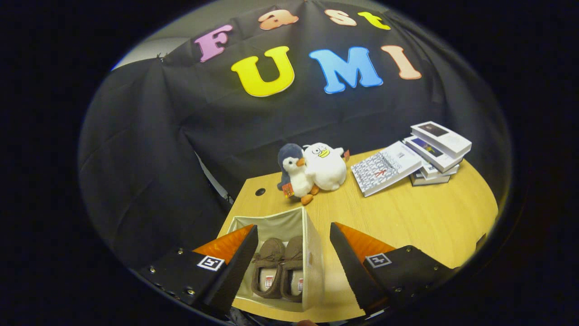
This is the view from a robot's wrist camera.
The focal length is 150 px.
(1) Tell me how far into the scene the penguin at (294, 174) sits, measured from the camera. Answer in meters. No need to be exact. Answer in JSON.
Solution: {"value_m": 0.51}
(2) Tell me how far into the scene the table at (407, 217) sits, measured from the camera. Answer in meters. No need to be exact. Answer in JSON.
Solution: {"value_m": 0.32}
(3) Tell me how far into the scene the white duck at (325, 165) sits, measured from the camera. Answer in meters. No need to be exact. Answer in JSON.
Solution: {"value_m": 0.50}
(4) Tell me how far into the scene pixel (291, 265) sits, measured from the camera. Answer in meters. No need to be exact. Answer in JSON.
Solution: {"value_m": 0.29}
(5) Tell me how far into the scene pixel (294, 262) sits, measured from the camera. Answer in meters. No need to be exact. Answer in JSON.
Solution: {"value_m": 0.30}
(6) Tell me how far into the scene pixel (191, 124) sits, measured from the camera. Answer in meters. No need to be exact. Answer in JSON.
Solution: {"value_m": 0.73}
